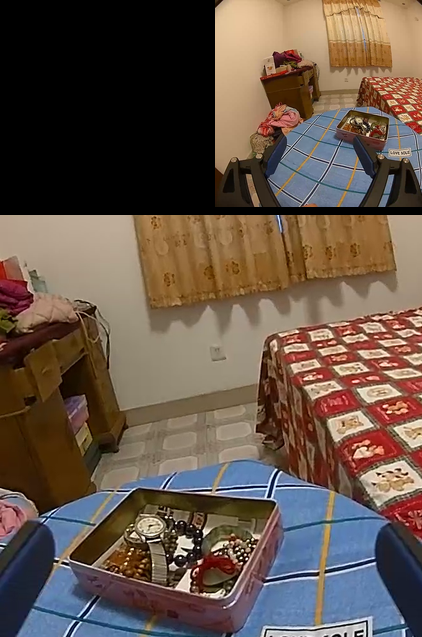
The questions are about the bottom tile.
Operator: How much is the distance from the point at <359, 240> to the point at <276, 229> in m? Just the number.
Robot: 0.51
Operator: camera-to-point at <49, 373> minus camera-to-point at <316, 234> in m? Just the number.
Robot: -0.63
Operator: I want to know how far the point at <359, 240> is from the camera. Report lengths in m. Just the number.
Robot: 2.01
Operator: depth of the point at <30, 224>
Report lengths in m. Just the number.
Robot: 1.96
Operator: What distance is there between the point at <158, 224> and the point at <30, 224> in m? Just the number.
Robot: 0.81
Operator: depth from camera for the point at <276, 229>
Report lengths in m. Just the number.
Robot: 2.00
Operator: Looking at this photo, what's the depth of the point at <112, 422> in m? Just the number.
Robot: 2.20
